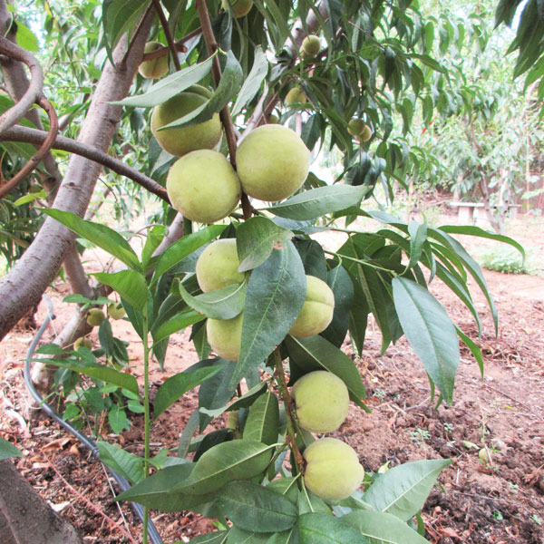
Operator: depth from camera for the spot at pixel (235, 176)
Robot: about 20.0 in
Operator: Please compute the straight-line distance between the green leaf located at (270, 306) and the green peach located at (272, 162).
Robot: about 4.8 in
Operator: If I'm looking through this camera, how far away is the green leaf located at (270, 306)?
Robot: about 18.8 in
Operator: depth from camera for the green peach located at (272, 162)
Robot: about 19.3 in
Operator: What distance separates the spot at pixel (204, 158) from the spot at pixel (235, 176)?
Robot: about 1.3 in
Operator: From the camera, how far is the spot at pixel (204, 158)?
Robot: about 19.5 in
